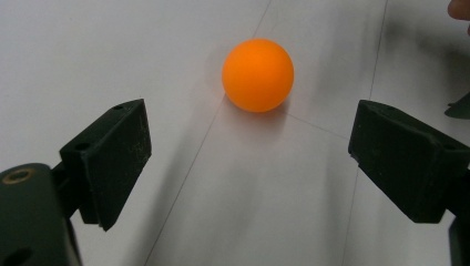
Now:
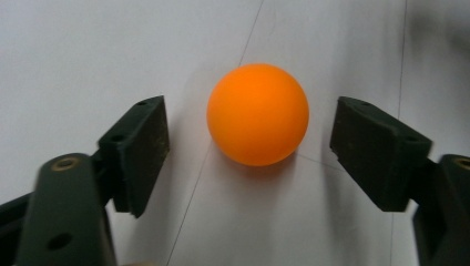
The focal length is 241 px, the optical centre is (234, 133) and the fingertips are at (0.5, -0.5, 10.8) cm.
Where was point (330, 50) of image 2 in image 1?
[319, 43]
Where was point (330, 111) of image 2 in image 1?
[316, 87]
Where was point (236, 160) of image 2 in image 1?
[241, 107]
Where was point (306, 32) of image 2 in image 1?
[301, 29]
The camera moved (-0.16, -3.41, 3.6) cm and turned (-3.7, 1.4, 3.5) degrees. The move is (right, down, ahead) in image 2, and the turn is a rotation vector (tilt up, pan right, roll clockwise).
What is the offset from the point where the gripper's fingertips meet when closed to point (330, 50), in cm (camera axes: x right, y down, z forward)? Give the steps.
Match in image 1: (319, 43)
Lens distortion: small
Without the rotation = (319, 43) rotated by (3.7, -1.4, -3.5) degrees = (308, 21)
Shift in y = 21 - 50 = -29 px
Pixels from centre = 21 - 133 = -112 px
Depth = (focal length × move down - pixels from centre × move ahead) / shift = (241 × (-3.41) - (-112) × 3.6) / (-29) = (-821.81 - (-403.2)) / (-29) = -418.61 / (-29) = 14.4 cm
Right of the camera = (x - centre x) × depth / focal length = (330 - 234) × 14.4 / 241 = 5.7 cm
Down from the camera = (y - centre y) × depth / focal length = (50 - 133) × 14.4 / 241 = -5.0 cm
From the fingertips = (right, down, depth) - fingertips = (5.7, -5.0, 14.4) - (0.5, -0.5, 10.8) = (5.2, -4.5, 3.6) cm
If I closed now, would that point be between the fingertips? no
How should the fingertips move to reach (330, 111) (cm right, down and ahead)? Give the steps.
Match in image 1: (316, 87)
Lens distortion: small
Without the rotation = (316, 87) rotated by (3.7, -1.4, -3.5) degrees = (307, 66)
Shift in y = 66 - 111 = -45 px
Pixels from centre = 66 - 133 = -67 px
Depth = (focal length × move down - pixels from centre × move ahead) / shift = (241 × (-3.41) - (-67) × 3.6) / (-45) = (-821.81 - (-241.2)) / (-45) = -580.61 / (-45) = 12.9 cm
Right of the camera = (x - centre x) × depth / focal length = (330 - 234) × 12.9 / 241 = 5.1 cm
Down from the camera = (y - centre y) × depth / focal length = (111 - 133) × 12.9 / 241 = -1.2 cm
From the fingertips = (right, down, depth) - fingertips = (5.1, -1.2, 12.9) - (0.5, -0.5, 10.8) = (4.6, -0.7, 2.1) cm
If I closed now, would that point be between the fingertips? no
